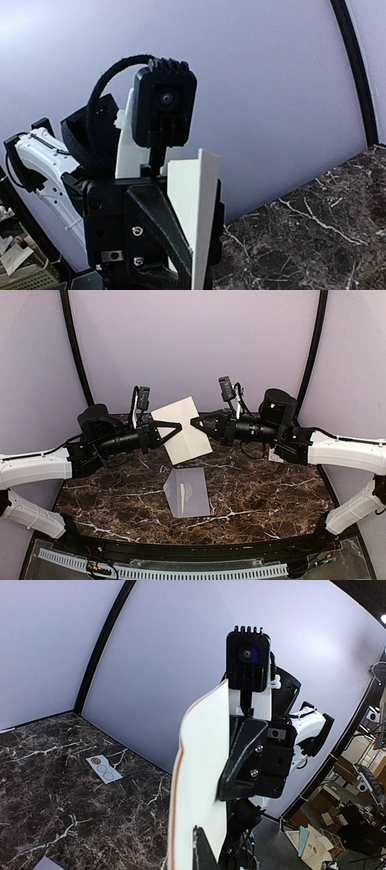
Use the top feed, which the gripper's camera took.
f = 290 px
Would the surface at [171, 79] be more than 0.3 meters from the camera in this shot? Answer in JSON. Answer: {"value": false}
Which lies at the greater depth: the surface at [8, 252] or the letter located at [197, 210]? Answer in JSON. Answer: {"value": "surface at [8, 252]"}
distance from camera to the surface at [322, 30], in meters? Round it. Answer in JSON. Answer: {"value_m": 0.68}
